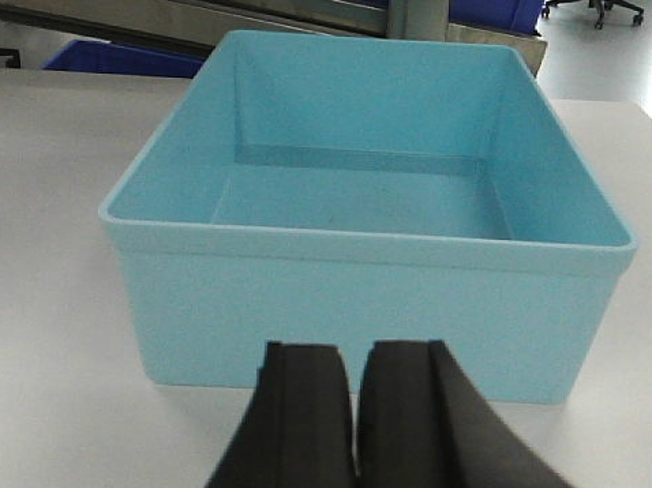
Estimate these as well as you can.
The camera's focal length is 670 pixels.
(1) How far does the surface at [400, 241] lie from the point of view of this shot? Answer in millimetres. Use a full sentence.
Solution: Relative to the camera, the surface at [400, 241] sits at a depth of 301 mm.
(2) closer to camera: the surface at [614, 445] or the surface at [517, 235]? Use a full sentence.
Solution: From the camera's viewpoint, the closer of the surface at [614, 445] and the surface at [517, 235] is the surface at [614, 445].
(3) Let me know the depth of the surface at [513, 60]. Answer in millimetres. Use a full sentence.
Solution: The camera is separated from the surface at [513, 60] by 534 mm.
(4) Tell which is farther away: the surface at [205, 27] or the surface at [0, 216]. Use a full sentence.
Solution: Comparing the surface at [0, 216] and the surface at [205, 27], the more distant object is the surface at [205, 27].
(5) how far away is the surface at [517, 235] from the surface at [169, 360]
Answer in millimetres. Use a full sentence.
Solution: The distance separating the surface at [169, 360] and the surface at [517, 235] is roughly 255 mm.
